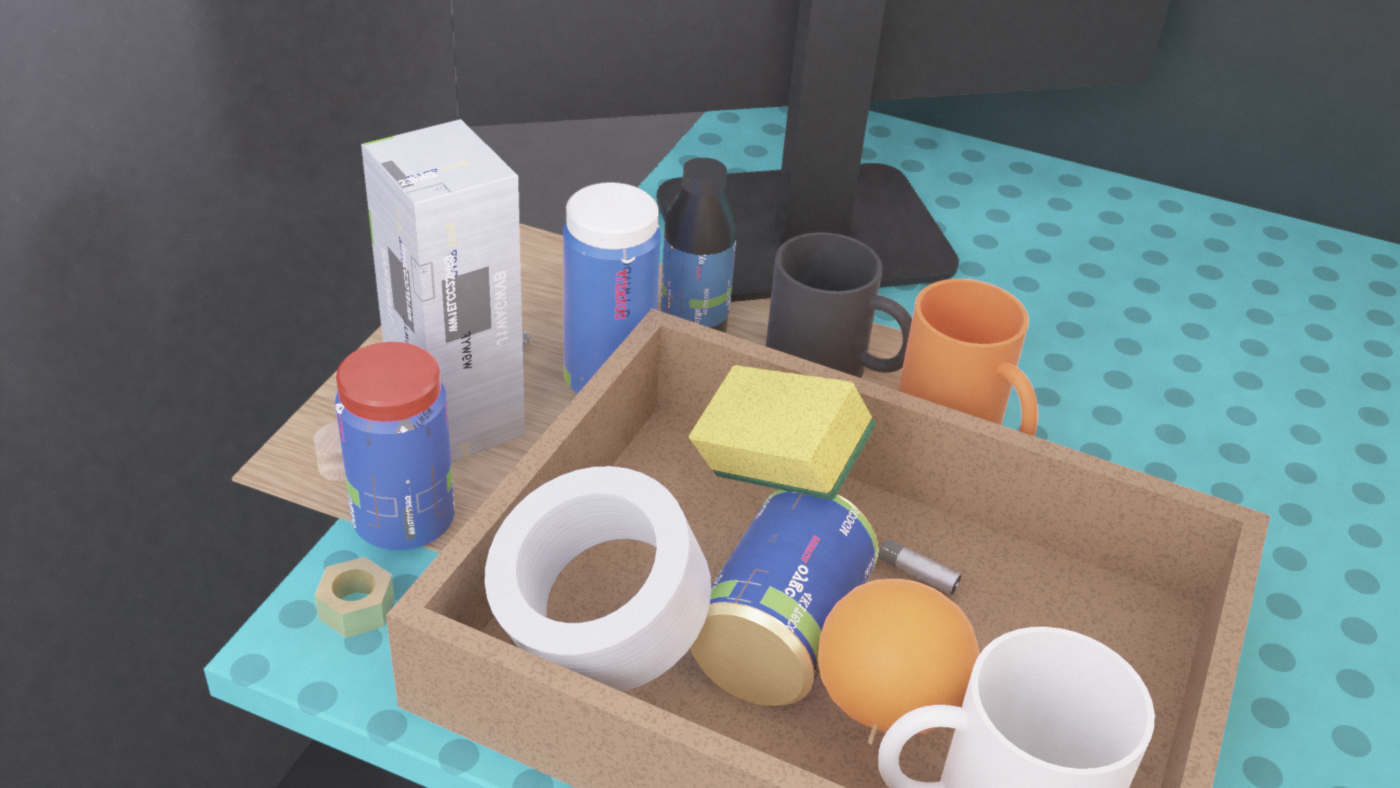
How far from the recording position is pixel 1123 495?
820mm

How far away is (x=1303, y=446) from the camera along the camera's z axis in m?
0.969

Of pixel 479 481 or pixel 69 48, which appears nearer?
pixel 479 481

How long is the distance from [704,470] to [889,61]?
359 millimetres

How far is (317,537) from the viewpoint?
1510mm

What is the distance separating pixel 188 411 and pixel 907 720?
2.636 ft

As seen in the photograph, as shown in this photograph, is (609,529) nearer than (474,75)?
Yes

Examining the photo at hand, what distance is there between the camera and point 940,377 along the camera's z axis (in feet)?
2.870

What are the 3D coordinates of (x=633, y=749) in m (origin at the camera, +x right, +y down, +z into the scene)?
(-0.032, 0.173, 0.676)

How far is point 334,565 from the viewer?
2.636ft

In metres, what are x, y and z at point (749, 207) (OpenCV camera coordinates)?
(0.041, -0.153, 1.139)

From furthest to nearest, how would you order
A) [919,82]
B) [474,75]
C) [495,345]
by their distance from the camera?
1. [919,82]
2. [474,75]
3. [495,345]

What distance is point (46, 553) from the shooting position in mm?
1108

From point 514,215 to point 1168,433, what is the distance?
484 millimetres

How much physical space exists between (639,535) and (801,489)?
97mm

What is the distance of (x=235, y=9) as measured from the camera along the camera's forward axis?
1125 mm

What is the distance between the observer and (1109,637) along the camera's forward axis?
0.817 metres
